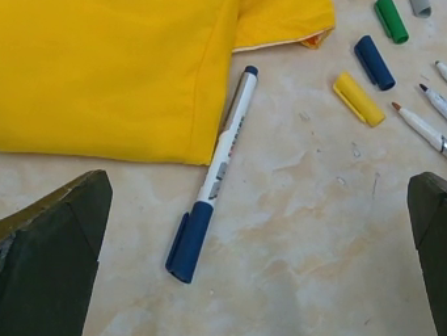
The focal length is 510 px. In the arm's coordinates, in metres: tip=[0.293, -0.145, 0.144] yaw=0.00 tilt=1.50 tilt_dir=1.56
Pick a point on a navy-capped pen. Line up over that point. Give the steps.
Navy-capped pen: at (221, 160)
Going straight down, the gripper lands at: (202, 308)
Gap right in the image: about 0.003 m
Gap up in the image: about 0.077 m
Image right, in the arm's axes = (cos(yaw), sin(yaw)) = (cos(0.00), sin(0.00)) = (1.000, 0.000)
Image up, in the arm's axes = (-sin(yaw), cos(yaw)) = (0.000, 1.000)
Move = gap right * image right + gap up * image up = 0.003 * (1.000, 0.000) + 0.077 * (0.000, 1.000) = (0.003, 0.077) m
New position = tip + move = (0.293, -0.145) + (0.003, 0.077) = (0.296, -0.068) m
Distance to move = sqrt(0.003^2 + 0.077^2) = 0.077 m
Lined up already (within 0.02 m)? 0.077 >= 0.02, so no
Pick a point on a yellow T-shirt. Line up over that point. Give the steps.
Yellow T-shirt: at (69, 2)
Going straight down, the gripper lands at: (202, 308)
Gap right in the image: about -0.090 m
Gap up in the image: about 0.136 m
Image right, in the arm's axes = (cos(yaw), sin(yaw)) = (cos(0.00), sin(0.00)) = (1.000, 0.000)
Image up, in the arm's axes = (-sin(yaw), cos(yaw)) = (0.000, 1.000)
Move = gap right * image right + gap up * image up = -0.090 * (1.000, 0.000) + 0.136 * (0.000, 1.000) = (-0.090, 0.136) m
New position = tip + move = (0.293, -0.145) + (-0.090, 0.136) = (0.203, -0.009) m
Distance to move = sqrt((-0.090)^2 + 0.136^2) = 0.163 m
Lined up already (within 0.02 m)? 0.163 >= 0.02, so no
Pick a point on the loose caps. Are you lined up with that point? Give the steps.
Loose caps: at (391, 18)
Going straight down, the gripper lands at: (202, 308)
Gap right in the image: about 0.123 m
Gap up in the image: about 0.215 m
Image right, in the arm's axes = (cos(yaw), sin(yaw)) = (cos(0.00), sin(0.00)) = (1.000, 0.000)
Image up, in the arm's axes = (-sin(yaw), cos(yaw)) = (0.000, 1.000)
Move = gap right * image right + gap up * image up = 0.123 * (1.000, 0.000) + 0.215 * (0.000, 1.000) = (0.123, 0.215) m
New position = tip + move = (0.293, -0.145) + (0.123, 0.215) = (0.416, 0.070) m
Distance to move = sqrt(0.123^2 + 0.215^2) = 0.248 m
Lined up (within 0.02 m)? 0.248 >= 0.02, so no
